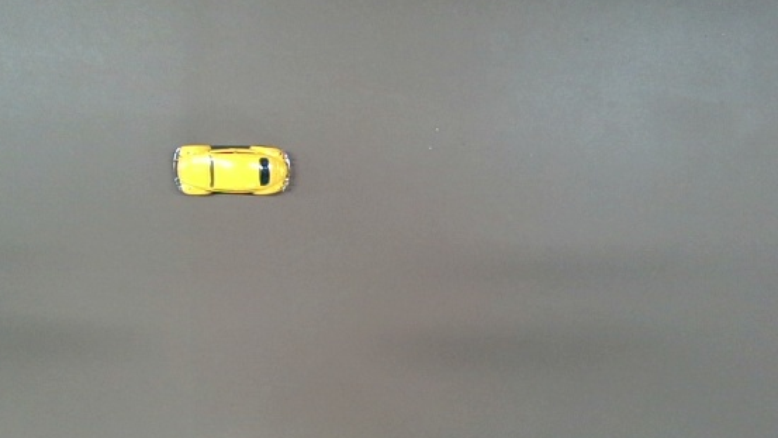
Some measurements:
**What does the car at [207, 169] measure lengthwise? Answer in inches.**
4.3in

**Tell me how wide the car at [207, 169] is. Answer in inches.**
1.8in

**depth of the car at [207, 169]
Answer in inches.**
20.1in

